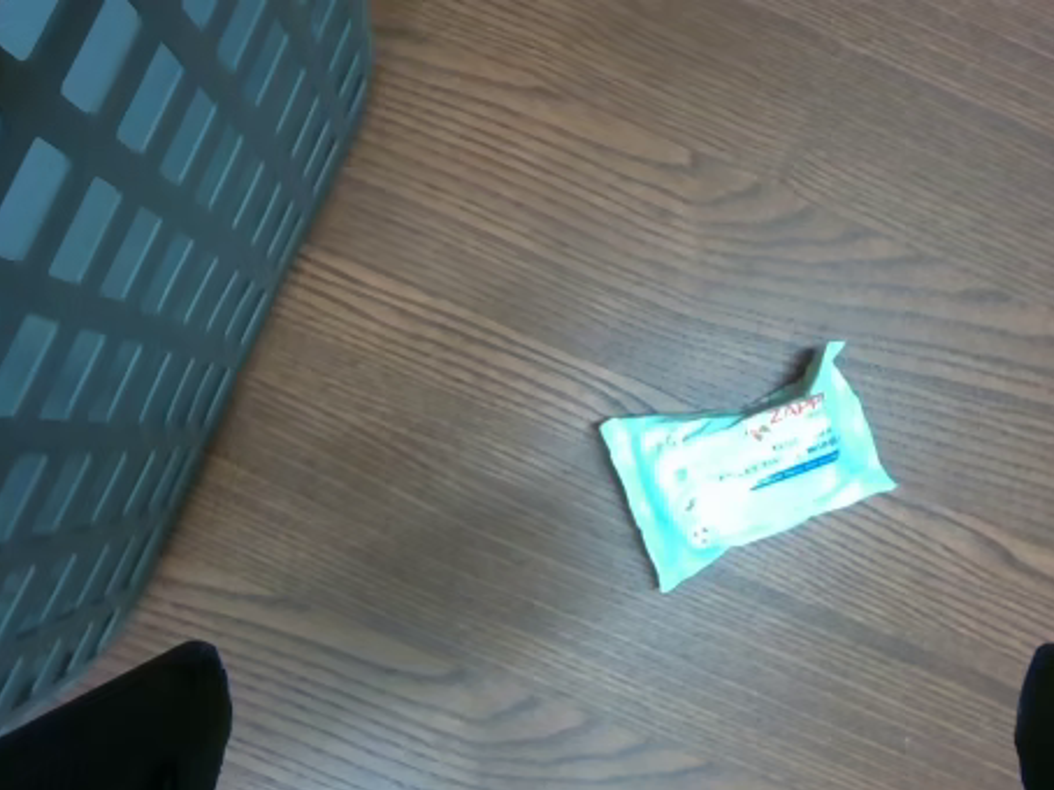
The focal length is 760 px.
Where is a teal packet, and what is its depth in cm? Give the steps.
Pixel: (730, 475)
Edges: (632, 508), (864, 420)
Span in the image = √((864 − 632)² + (508 − 420)²) = 248 px
Real span ≈ 12.3 cm
Depth = focal length × real span ÷ span in the image = 760 × 12.3 ÷ 248 = 37.7 cm
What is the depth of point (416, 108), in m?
0.375
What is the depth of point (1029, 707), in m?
0.085
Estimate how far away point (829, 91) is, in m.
0.396
